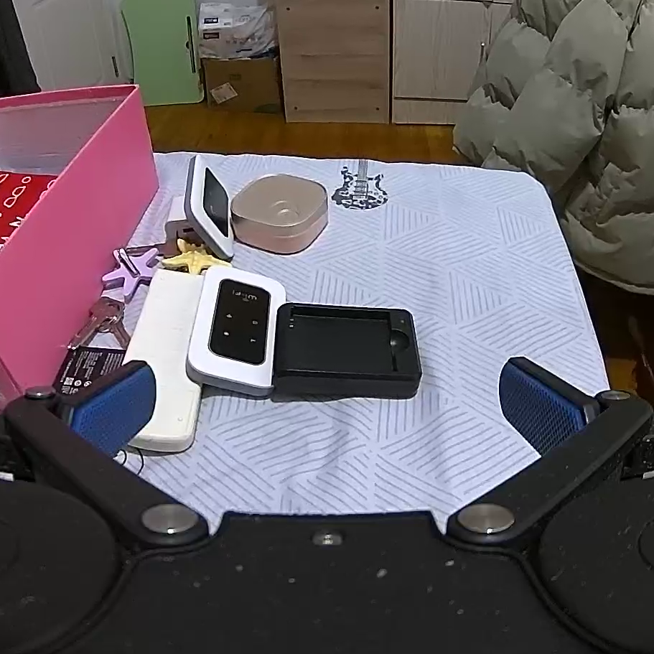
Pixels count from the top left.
Q1. Which has the lower depth value, the beige case at <280, 213> or the white pocket router at <237, 332>? Format: JSON
A1. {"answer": "white pocket router"}

Q2. What's nearer the camera in this picture, the black charger cradle at <348, 349> or the stand at <212, 206>? Format: JSON
A2. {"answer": "black charger cradle"}

Q3. For a 5 in opening, is the beige case at <280, 213> narrow enough? Format: JSON
A3. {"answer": true}

Q4. If I'm looking through this camera, how far away is the table at <449, 263>? Give it in inches. Format: JSON
A4. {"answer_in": 16.3}

Q5. How much is the distance from the green puffer jacket at <585, 105> to the table at <449, 263>? Give it in inches. Format: JSON
A5. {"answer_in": 22.9}

